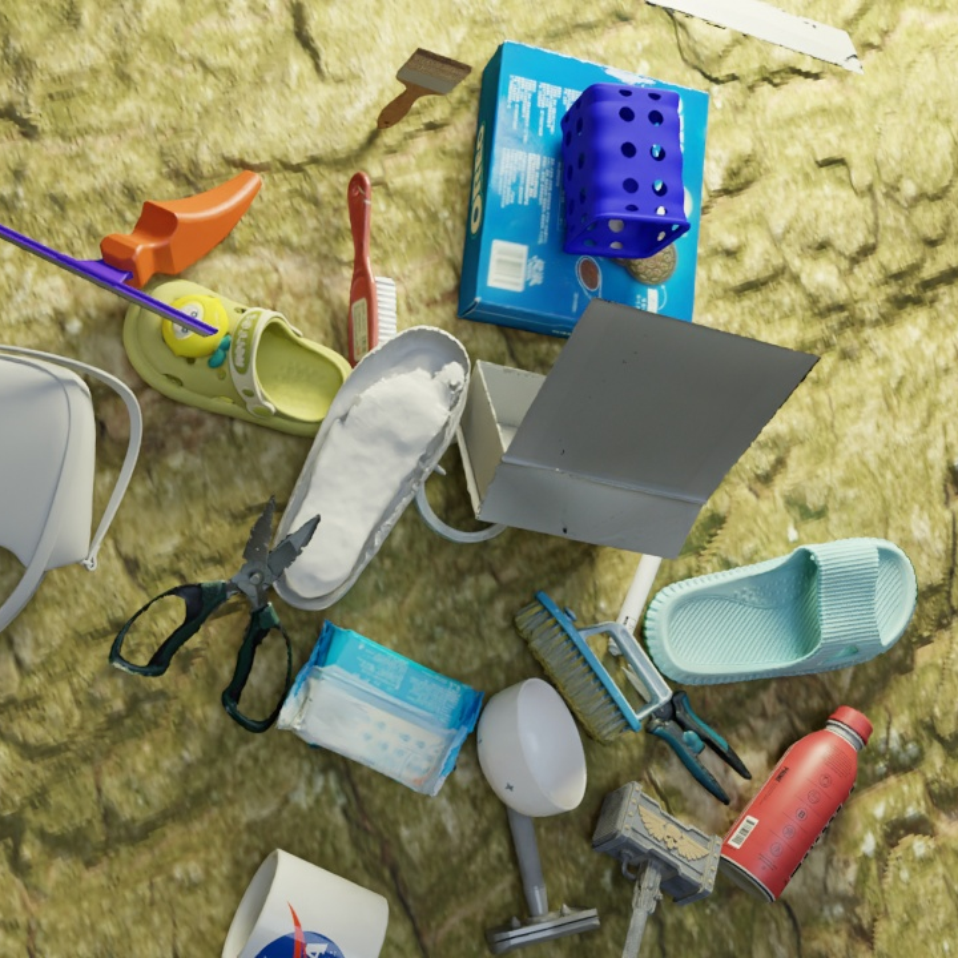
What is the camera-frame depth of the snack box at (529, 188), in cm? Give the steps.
Opposite edges: (563, 55), (563, 337)
Actual span parallel to the image plane ≈ 24.4 cm
Span in pixels = 337 - 55 = 282 px
Focal length ≈ 1220 px
Depth = focal length · actual span / span in pixels = 1220 · 24.4 / 282 = 105.6 cm
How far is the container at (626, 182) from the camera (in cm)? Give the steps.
Opposite edges: (626, 85), (626, 260)
Actual span parallel to the image plane ≈ 14.1 cm
Span in pixels = 260 - 85 = 175 px
Depth = focal length · actual span / span in pixels = 1220 · 14.1 / 175 = 98.3 cm
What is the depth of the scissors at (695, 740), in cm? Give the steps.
Opposite edges: (641, 719), (730, 804)
Actual span parallel to the image plane ≈ 10.4 cm
Span in pixels = √((730 - 641)² + (804 - 719)²) = 123 px
Depth = focal length · actual span / span in pixels = 1220 · 10.4 / 123 = 103.2 cm
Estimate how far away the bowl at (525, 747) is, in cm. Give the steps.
Opposite edges: (531, 677), (531, 817)
Actual span parallel to the image plane ≈ 11.0 cm
Span in pixels = 817 - 677 = 140 px
Depth = focal length · actual span / span in pixels = 1220 · 11.0 / 140 = 95.9 cm
